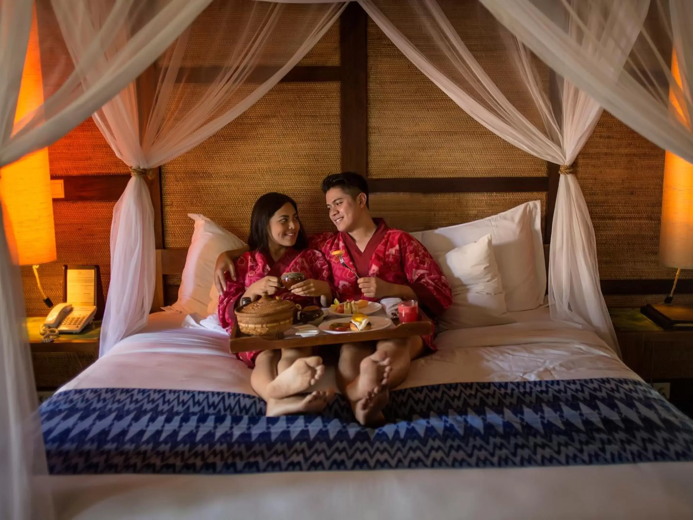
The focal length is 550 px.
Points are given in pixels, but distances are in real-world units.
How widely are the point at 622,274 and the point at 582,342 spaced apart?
0.98m

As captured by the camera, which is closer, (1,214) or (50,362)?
(1,214)

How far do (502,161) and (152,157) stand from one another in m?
1.84

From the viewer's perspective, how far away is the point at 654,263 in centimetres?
316

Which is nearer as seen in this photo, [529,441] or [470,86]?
[529,441]

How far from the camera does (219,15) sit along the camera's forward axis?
8.98 feet

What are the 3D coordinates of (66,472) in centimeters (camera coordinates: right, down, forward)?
(-76, 58, 150)

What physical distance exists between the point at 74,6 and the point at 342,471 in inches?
68.1

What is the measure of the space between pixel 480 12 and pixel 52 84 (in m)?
1.98

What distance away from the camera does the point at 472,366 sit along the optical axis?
2168 millimetres

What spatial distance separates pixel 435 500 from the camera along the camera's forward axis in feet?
4.50

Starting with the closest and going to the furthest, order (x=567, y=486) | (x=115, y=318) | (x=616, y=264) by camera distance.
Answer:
(x=567, y=486)
(x=115, y=318)
(x=616, y=264)

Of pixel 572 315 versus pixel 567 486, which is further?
pixel 572 315

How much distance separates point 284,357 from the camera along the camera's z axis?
2.05 m

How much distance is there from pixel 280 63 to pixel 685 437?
88.5 inches

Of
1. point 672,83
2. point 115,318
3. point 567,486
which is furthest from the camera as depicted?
point 115,318

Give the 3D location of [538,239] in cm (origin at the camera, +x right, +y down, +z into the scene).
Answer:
(103, -11, 298)

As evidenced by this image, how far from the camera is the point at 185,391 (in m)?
1.94

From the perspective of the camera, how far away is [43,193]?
2679 millimetres

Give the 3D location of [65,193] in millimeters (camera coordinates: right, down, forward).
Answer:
(-1538, -362, 3014)

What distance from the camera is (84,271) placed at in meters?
2.89

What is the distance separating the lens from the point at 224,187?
9.94 ft

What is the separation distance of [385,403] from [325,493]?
17.0 inches
